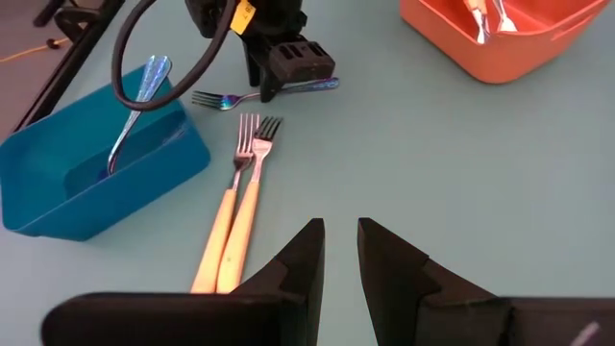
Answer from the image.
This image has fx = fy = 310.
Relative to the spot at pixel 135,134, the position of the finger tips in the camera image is lower.
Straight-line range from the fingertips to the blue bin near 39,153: 40 centimeters.
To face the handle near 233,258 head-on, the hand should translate 8 centimeters left and 11 centimeters down.
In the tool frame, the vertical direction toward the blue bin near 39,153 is down.
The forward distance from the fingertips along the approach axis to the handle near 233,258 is 14 centimeters.
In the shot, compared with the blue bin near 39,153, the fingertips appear lower.
